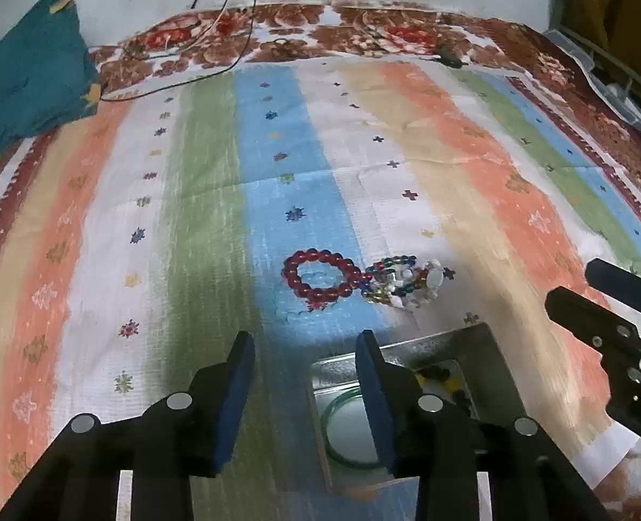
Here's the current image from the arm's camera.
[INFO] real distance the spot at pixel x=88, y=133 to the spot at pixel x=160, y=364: 0.507 metres
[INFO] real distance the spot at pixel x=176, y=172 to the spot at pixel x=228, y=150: 0.081 metres
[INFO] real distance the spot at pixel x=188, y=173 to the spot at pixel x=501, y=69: 0.898 metres
